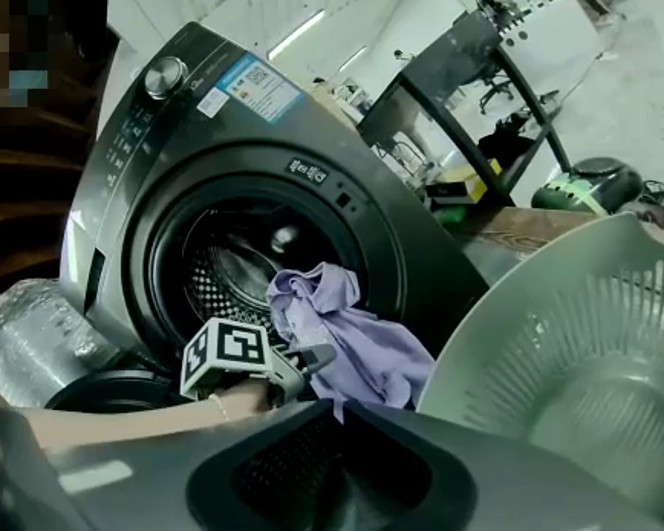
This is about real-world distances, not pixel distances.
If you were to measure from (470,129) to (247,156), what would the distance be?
2.751m

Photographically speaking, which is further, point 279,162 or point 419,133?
point 419,133

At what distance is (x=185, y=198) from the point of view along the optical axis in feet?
1.006

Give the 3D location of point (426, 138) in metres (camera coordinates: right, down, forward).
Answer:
(0.464, -0.650, 1.051)

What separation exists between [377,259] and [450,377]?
205mm

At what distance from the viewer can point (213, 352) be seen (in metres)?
0.198

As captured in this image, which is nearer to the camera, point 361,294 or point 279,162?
point 279,162

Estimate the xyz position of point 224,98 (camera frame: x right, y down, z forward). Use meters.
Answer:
(-0.145, -0.226, 0.265)

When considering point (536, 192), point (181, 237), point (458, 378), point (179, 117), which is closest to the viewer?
point (458, 378)

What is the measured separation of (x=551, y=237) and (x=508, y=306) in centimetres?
46.4

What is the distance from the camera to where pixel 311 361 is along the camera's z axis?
0.280 meters

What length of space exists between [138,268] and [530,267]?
0.530 m

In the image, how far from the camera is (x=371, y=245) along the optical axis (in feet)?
1.158

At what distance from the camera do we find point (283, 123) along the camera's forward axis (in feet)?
0.930

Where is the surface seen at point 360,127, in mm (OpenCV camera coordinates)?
(117, -600, 933)

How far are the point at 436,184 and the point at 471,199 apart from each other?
180mm

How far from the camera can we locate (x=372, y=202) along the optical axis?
1.091 ft

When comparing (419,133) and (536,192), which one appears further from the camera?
(419,133)

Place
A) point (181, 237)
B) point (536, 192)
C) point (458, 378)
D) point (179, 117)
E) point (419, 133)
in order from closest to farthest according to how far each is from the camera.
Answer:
point (458, 378) < point (179, 117) < point (181, 237) < point (536, 192) < point (419, 133)

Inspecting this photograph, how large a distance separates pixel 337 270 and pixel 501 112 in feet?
8.676

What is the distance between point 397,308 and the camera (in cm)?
38.1

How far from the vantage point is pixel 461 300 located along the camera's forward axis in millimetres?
396

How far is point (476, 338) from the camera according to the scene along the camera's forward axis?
0.681 ft
